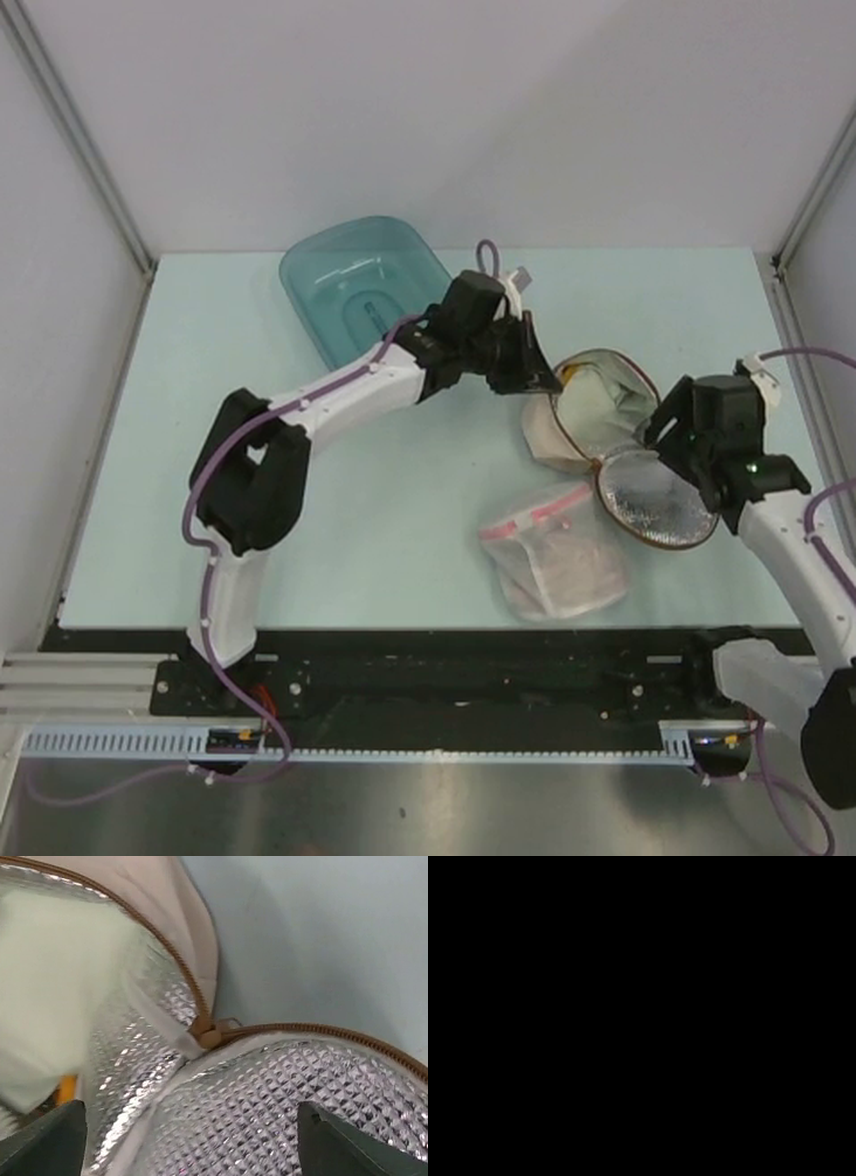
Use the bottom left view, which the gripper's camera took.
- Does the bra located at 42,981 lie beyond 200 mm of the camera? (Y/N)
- Y
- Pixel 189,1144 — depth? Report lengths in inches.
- 7.6 in
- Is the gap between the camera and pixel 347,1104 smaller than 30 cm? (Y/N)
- Y
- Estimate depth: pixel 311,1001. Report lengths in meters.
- 0.279 m
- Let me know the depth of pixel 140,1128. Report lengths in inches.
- 8.3 in
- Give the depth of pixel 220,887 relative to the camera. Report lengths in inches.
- 12.0 in
